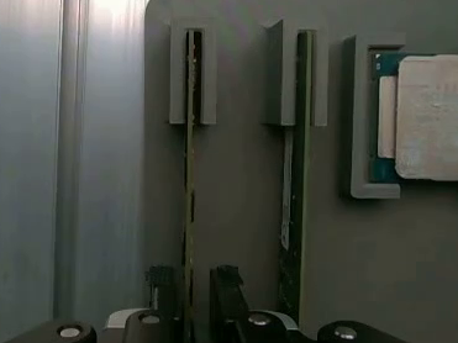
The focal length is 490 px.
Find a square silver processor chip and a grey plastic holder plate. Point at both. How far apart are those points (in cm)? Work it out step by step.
Square silver processor chip: at (453, 122), depth ≈ 16.6 cm
Grey plastic holder plate: at (437, 265), depth ≈ 18.1 cm
Gap in the image plane ≈ 5.4 cm
Depth gap = 18.1 - 16.6 = 1.5 cm
Distance = sqrt(gap in the image plane^2 + depth gap^2) = sqrt(5.4^2 + 1.5^2) = 5.6 cm
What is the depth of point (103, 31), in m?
0.185
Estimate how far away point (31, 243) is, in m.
0.189
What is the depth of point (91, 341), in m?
0.096
